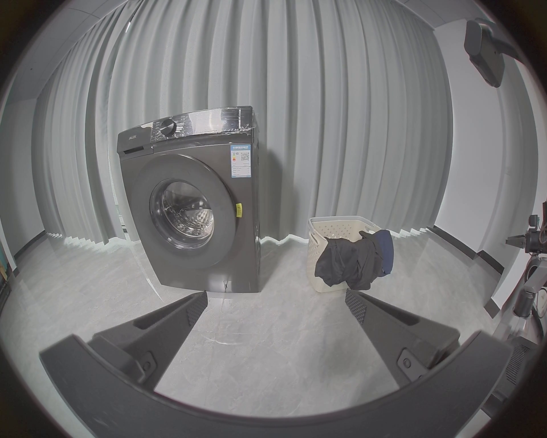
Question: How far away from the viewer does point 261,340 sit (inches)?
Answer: 20.4in

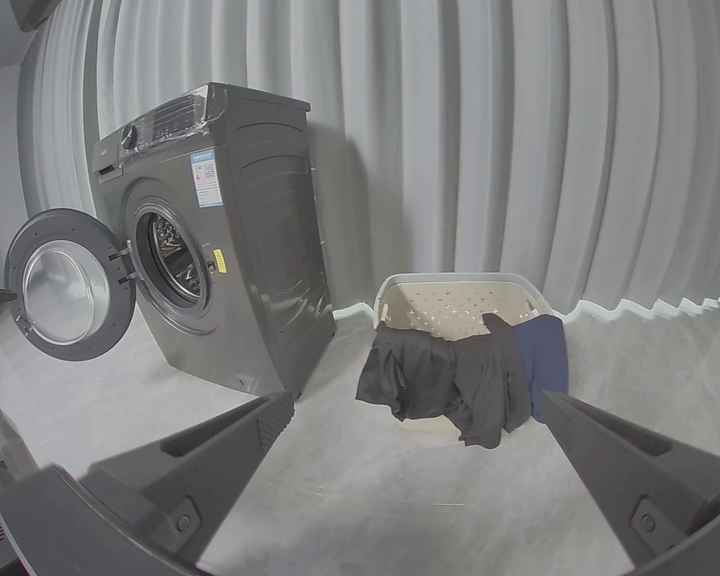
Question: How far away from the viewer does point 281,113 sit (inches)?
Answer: 23.9in

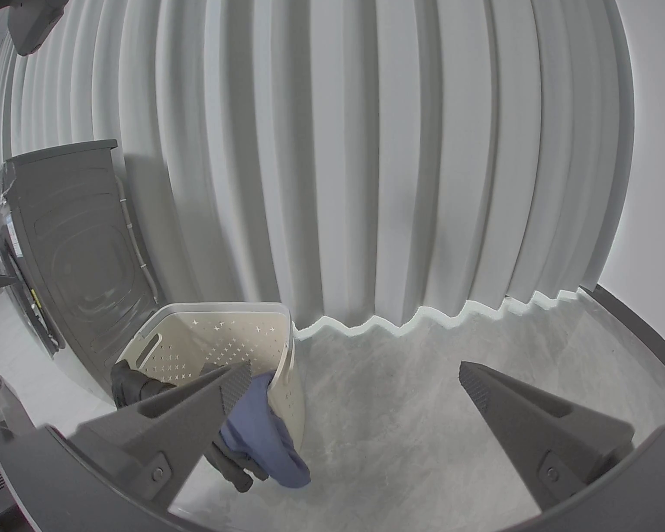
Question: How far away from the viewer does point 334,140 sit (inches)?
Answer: 24.9in

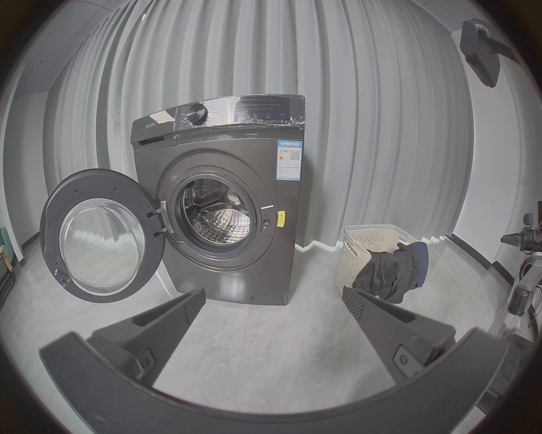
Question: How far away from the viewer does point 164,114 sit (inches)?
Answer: 13.4in

